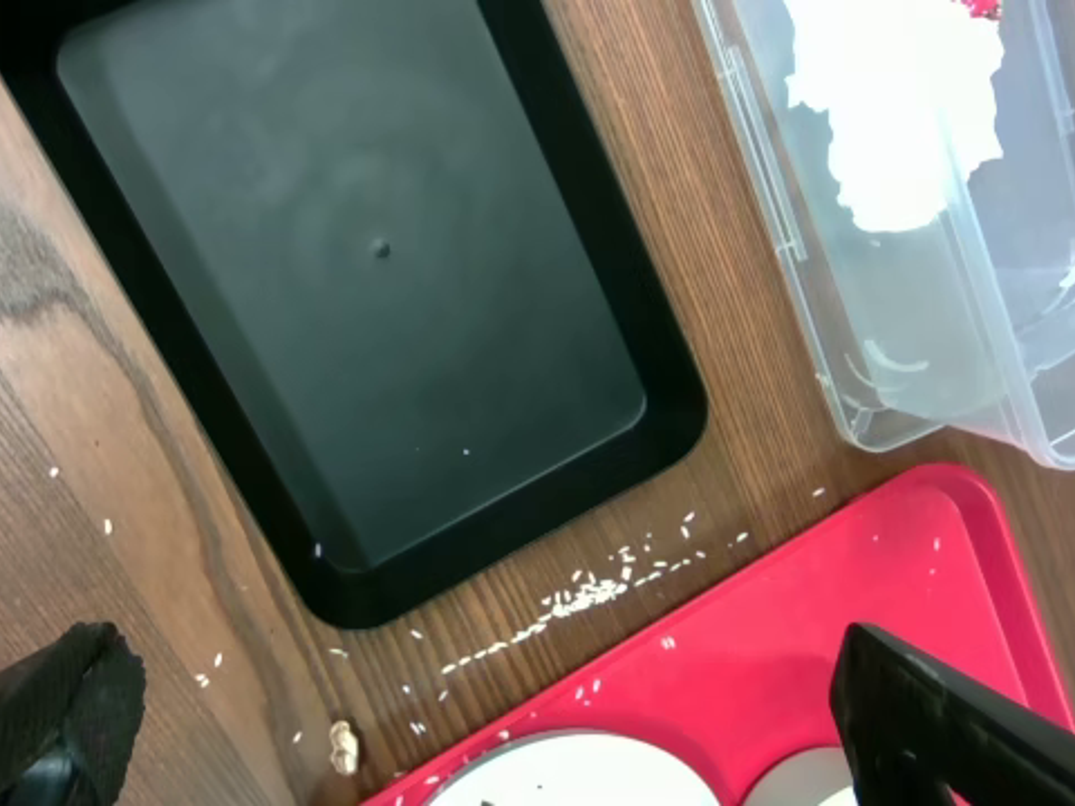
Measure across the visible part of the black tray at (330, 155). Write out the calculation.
Real size ≈ 20.7 cm
Opposite edges: (150, 331), (577, 95)
Size in the image = √((577 − 150)² + (331 − 95)²) = 488 px
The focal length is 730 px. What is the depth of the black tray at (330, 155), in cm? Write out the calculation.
Distance = focal length × real size ÷ size in the image = 730 × 20.7 ÷ 488 = 31.0 cm
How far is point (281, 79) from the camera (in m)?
0.295
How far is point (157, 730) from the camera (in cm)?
31.8
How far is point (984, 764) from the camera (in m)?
0.067
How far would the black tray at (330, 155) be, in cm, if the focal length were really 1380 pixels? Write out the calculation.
Distance = focal length × real size ÷ size in the image = 1380 × 20.7 ÷ 488 = 58.5 cm
